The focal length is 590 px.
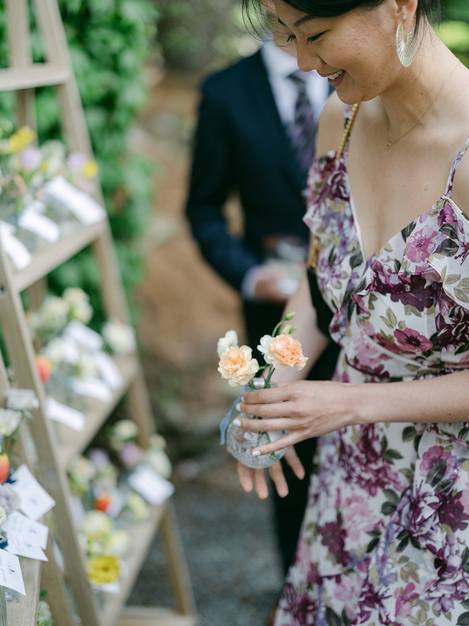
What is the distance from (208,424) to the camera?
3092 millimetres

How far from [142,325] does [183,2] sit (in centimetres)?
285

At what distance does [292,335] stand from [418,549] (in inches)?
20.2

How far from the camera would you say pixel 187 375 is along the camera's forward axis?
3.21 meters

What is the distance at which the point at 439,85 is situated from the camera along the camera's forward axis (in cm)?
101

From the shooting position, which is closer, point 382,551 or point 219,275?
point 382,551

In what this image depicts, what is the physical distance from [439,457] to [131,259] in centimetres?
184

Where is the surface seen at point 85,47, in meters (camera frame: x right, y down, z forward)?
(-0.54, -0.96, 2.16)

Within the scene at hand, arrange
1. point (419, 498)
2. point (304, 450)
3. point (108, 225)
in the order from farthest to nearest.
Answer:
point (108, 225), point (304, 450), point (419, 498)

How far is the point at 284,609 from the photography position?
1426 millimetres

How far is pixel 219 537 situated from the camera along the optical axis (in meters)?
2.67

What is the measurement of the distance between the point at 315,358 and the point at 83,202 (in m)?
0.78

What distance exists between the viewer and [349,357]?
119 centimetres

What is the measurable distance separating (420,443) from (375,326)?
9.8 inches

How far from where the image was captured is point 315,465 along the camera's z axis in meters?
1.46

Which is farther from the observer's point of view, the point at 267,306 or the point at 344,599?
the point at 267,306

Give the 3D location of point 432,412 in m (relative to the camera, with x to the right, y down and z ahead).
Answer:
(0.34, 0.17, 1.03)

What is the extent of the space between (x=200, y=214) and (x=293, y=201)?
0.37 m

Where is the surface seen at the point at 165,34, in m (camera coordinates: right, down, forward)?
(-0.57, -2.31, 4.94)

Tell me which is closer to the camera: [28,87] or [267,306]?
[28,87]

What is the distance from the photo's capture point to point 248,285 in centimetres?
200

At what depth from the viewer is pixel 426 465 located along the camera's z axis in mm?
1104

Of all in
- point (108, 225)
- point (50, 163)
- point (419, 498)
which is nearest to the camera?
point (419, 498)
